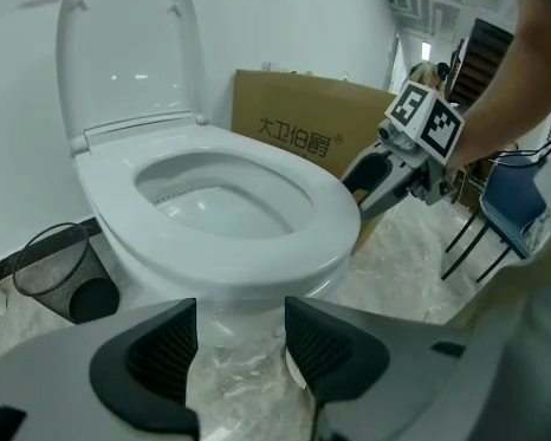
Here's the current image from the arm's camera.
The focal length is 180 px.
- the point at x=358, y=169 rearward offset from the point at x=279, y=285: 15.9 cm
- front-most of the seat at x=254, y=265, the point at x=162, y=65: the seat at x=254, y=265
- depth of the point at x=117, y=148: 27.7 cm
- the point at x=242, y=273 distance to camera: 12.0 cm
- more remote of the point at x=166, y=140 and the point at x=255, y=51: the point at x=255, y=51
